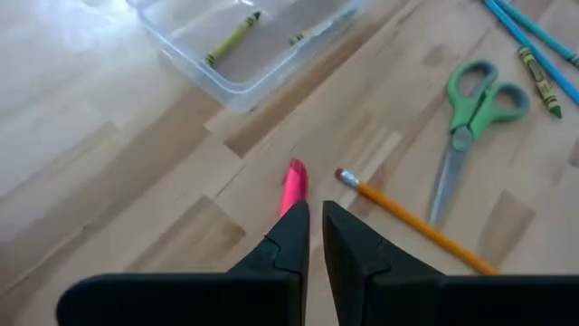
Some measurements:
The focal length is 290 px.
[INFO] lateral correction for the orange pencil: right
[INFO] sensor-to-orange pencil distance: 23.3 centimeters
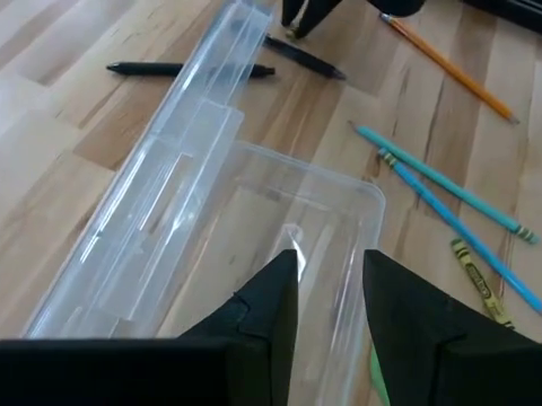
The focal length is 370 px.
[INFO] lateral correction for the yellow-green crayon @ column 494, row 305: right
[INFO] sensor-to-yellow-green crayon @ column 494, row 305 distance: 27.2 centimeters
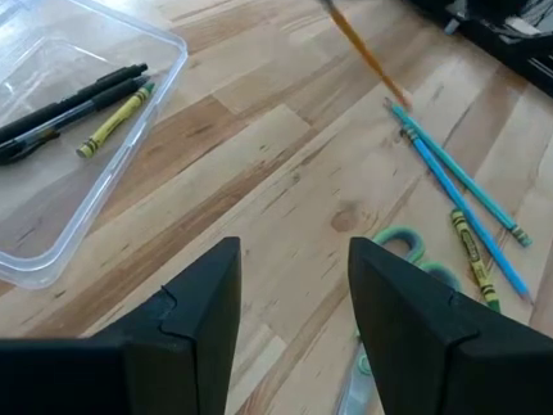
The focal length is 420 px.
[INFO] lateral correction for the black pen @ column 55, row 108: left
[INFO] sensor-to-dark pen @ column 7, row 153 distance: 25.9 centimeters
